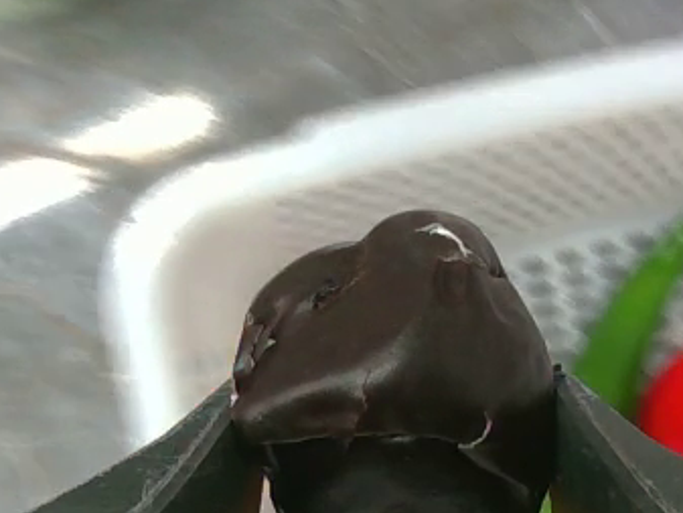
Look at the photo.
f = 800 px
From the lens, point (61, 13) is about 0.332 m away.
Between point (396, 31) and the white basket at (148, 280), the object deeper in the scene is point (396, 31).
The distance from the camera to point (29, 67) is 0.330 m.
